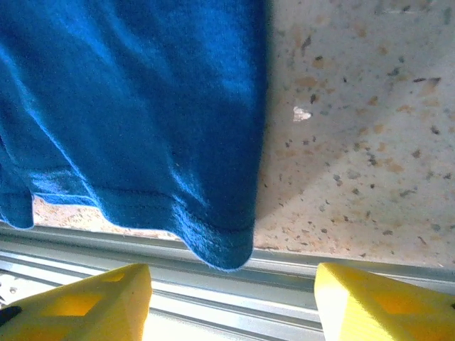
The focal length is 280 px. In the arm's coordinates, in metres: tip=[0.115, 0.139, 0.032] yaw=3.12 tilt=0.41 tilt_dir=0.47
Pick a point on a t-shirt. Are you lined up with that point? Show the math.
T-shirt: pixel (220, 249)
Going straight down, the gripper lands at: (243, 249)
Error right in the image ≈ -0.009 m
Error up in the image ≈ 0.000 m
Image right, in the arm's axes = (cos(yaw), sin(yaw)) = (cos(3.12), sin(3.12)) = (-1.000, 0.022)
Image up, in the arm's axes = (-sin(yaw), cos(yaw)) = (-0.022, -1.000)
Move = error right × image right + error up × image up = -0.009 × (-1.000, 0.022) + 0.000 × (-0.022, -1.000) = (0.009, 0.000) m
New position = tip + move = (0.115, 0.139) + (0.009, 0.000) = (0.124, 0.139) m
Length of the move = √(0.009² + 0.000²) = 0.009 m
Lined up (within 0.02 m)? 0.009 < 0.02, so yes
